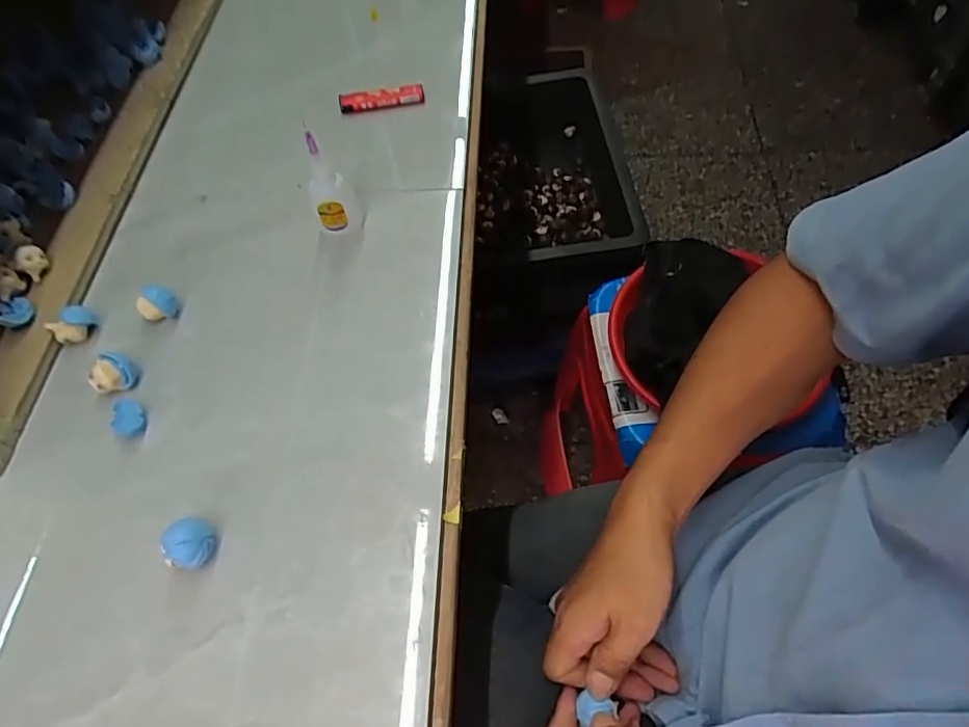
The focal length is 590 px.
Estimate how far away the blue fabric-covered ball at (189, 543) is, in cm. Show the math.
Edge pixels: (160, 543), (218, 543)
Actual size ≈ 3.4 cm
Size in the image = 218 - 160 = 58 px
Distance = focal length × actual size / size in the image = 590 × 3.4 / 58 = 34.6 cm
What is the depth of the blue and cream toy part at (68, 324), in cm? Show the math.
Edge pixels: (56, 340), (91, 309)
Actual size ≈ 3.5 cm
Size in the image = √((91 - 56)² + (340 - 309)²) = 47 px
Distance = focal length × actual size / size in the image = 590 × 3.5 / 47 = 43.9 cm
